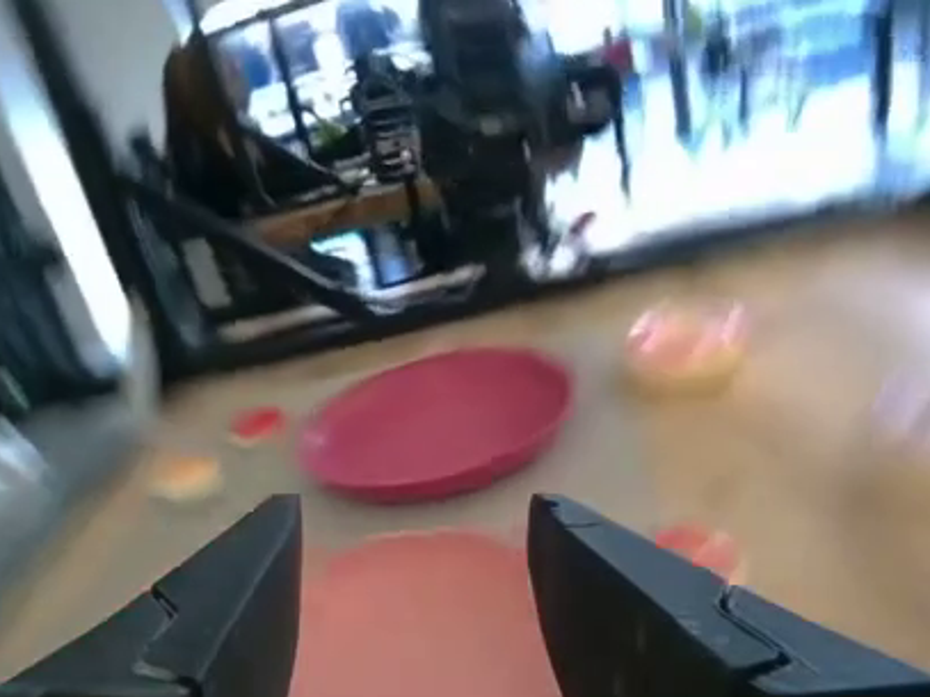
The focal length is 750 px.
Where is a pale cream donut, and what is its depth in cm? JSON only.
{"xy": [686, 339], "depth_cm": 50.9}
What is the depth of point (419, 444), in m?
0.519
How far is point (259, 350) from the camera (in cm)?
79.7
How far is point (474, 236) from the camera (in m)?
0.726
